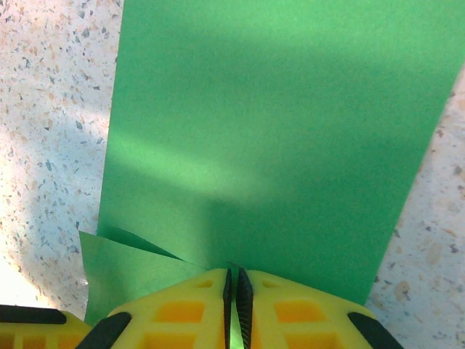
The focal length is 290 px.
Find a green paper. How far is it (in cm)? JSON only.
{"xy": [273, 121], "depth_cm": 8.3}
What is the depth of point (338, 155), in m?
0.08
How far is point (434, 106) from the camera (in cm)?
6.7
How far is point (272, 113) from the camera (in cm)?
8.3
